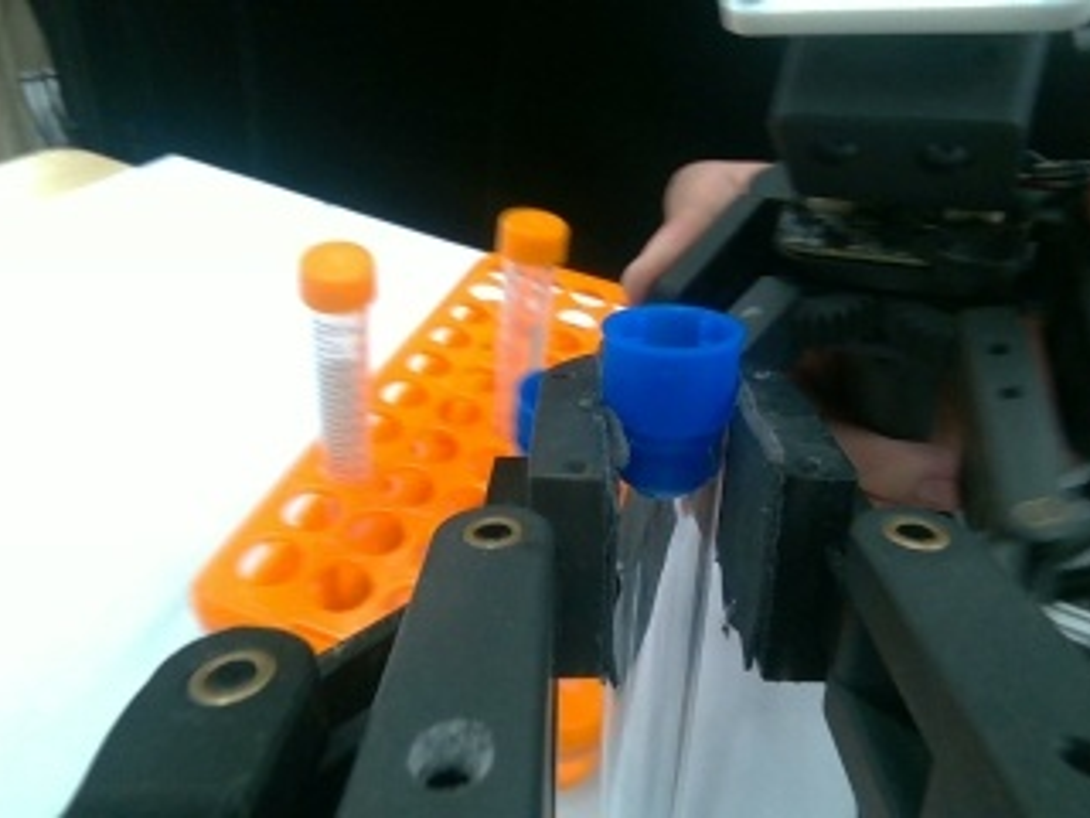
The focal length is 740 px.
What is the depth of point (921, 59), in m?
0.121
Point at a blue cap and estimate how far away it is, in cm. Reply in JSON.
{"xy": [672, 383], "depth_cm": 9.1}
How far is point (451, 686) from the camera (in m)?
0.054
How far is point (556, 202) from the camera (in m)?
1.097
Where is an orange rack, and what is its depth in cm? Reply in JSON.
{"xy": [372, 547], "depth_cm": 23.4}
